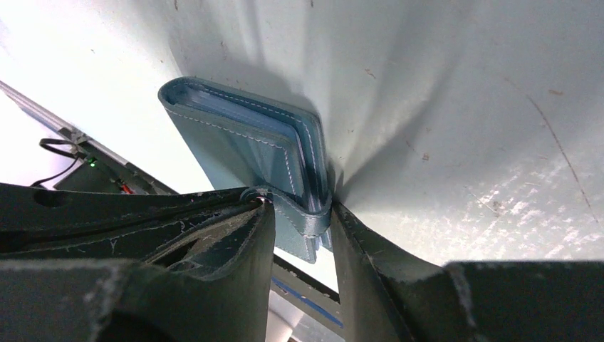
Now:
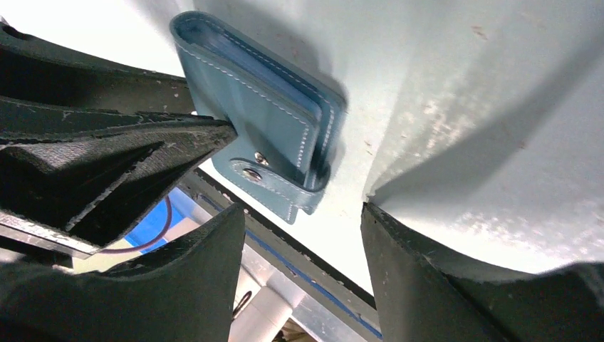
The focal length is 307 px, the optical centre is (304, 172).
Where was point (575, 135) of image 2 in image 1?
[456, 147]
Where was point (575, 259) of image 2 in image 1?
[493, 248]
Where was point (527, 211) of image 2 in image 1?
[447, 212]
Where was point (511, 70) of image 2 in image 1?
[399, 100]
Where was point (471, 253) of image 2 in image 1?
[419, 253]
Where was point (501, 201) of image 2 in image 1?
[426, 205]
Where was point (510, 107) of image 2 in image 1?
[407, 129]
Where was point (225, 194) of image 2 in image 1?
hidden
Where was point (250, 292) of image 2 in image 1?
hidden
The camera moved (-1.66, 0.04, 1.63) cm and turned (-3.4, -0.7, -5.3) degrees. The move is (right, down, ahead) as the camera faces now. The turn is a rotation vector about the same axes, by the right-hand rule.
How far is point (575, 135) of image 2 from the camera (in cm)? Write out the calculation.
Match in image 1: (456, 147)
Lens distortion: small
Without the rotation = (456, 147) rotated by (3.4, 0.7, 5.3) degrees = (464, 143)
Disparity in x = 464 - 575 = -111 px
Pixels from centre = 464 - 304 = 160 px
Depth = (focal length * move right - pixels from centre * move ahead) / disparity = (307 * (-1.66) - 160 * 1.63) / (-111) = (-509.62 - 260.8) / (-111) = -770.42 / (-111) = 6.9 cm
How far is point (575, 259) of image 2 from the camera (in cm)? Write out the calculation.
Match in image 1: (493, 248)
Lens distortion: small
Without the rotation = (493, 248) rotated by (3.4, 0.7, 5.3) degrees = (488, 247)
Disparity in x = 488 - 575 = -87 px
Pixels from centre = 488 - 304 = 184 px
Depth = (focal length * move right - pixels from centre * move ahead) / disparity = (307 * (-1.66) - 184 * 1.63) / (-87) = (-509.62 - 299.92) / (-87) = -809.54 / (-87) = 9.3 cm
